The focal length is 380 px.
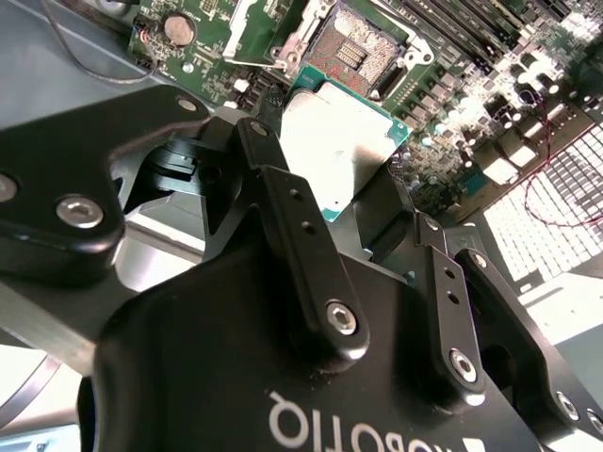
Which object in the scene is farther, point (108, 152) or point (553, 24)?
point (553, 24)

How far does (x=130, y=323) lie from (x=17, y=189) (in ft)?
0.097

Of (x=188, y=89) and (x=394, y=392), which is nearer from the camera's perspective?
(x=394, y=392)

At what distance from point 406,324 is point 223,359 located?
4.7 cm

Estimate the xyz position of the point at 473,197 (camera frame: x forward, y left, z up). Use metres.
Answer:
(0.328, -0.153, 0.024)

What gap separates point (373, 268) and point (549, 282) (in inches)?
7.14

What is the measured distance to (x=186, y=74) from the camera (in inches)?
11.21

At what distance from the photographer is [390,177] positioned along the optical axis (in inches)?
6.23

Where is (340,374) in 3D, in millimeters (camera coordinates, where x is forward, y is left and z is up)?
(70, -8, -28)

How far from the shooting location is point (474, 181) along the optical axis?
32.6cm

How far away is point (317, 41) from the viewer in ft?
0.854

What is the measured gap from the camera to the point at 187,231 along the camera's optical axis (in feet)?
0.651

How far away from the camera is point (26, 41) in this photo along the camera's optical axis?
0.239 m

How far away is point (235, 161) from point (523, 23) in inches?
9.28

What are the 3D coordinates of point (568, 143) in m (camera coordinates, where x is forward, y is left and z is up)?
(0.266, -0.194, 0.059)

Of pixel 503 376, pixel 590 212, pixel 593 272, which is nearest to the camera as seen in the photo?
pixel 503 376

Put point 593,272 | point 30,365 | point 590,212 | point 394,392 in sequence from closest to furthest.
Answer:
point 394,392 < point 593,272 < point 590,212 < point 30,365

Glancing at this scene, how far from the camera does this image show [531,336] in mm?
103

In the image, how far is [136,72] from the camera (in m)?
0.273

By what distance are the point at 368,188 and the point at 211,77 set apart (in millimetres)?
181

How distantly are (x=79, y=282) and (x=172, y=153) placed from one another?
0.179ft

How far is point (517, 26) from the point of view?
241mm
